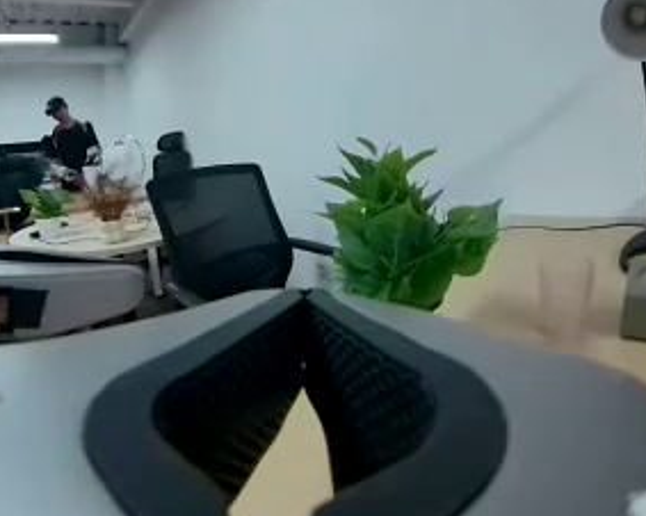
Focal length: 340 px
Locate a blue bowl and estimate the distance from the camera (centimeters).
I can't spot any blue bowl.
I want to know how far pixel (172, 236) is from the camera. In centimeters, please.
104.5 centimetres
Tell me whether pixel (555, 332) is closer to the camera than pixel (7, 304).
Nope
